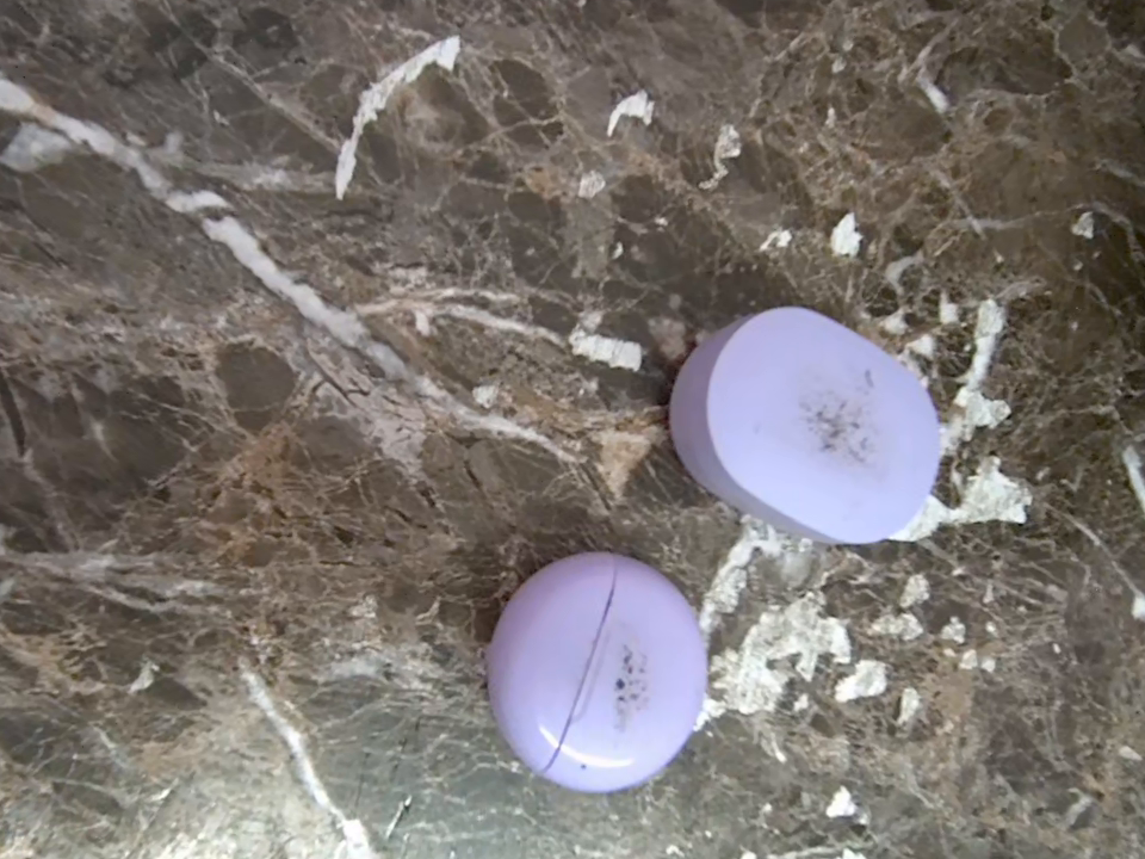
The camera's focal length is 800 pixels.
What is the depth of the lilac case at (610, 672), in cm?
17.6
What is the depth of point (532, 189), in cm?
18.2
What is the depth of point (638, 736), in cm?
17.3
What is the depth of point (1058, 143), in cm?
20.9
